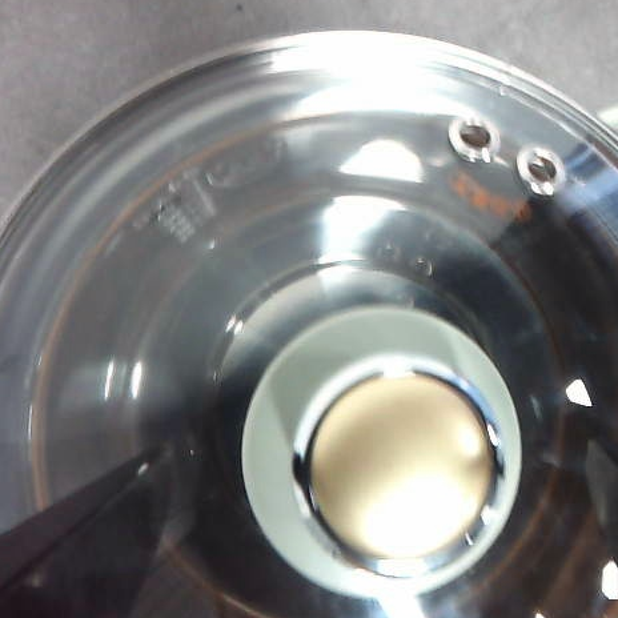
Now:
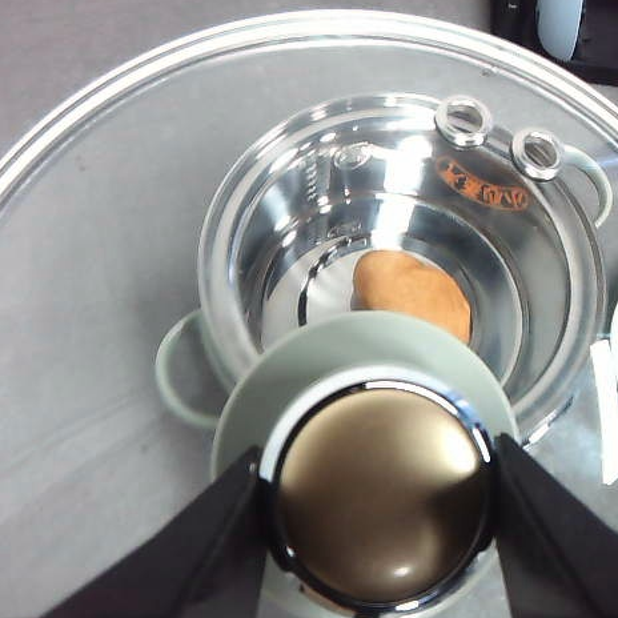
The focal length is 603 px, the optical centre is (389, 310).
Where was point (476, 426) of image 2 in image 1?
moved
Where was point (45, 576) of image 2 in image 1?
out of view
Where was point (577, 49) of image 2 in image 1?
out of view
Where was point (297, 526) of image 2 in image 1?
moved
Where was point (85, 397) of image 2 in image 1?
out of view
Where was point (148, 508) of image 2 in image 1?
out of view
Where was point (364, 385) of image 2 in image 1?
moved
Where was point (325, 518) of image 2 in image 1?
moved
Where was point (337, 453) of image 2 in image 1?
moved
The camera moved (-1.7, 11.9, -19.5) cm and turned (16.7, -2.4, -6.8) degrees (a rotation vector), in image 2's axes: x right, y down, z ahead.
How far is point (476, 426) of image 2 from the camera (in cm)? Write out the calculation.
In image 1: it moved, so can't triangulate
Estimated depth ≈ 11.1 cm
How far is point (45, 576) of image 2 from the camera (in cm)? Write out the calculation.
In image 1: out of view, so can't triangulate
Estimated depth ≈ 41.0 cm
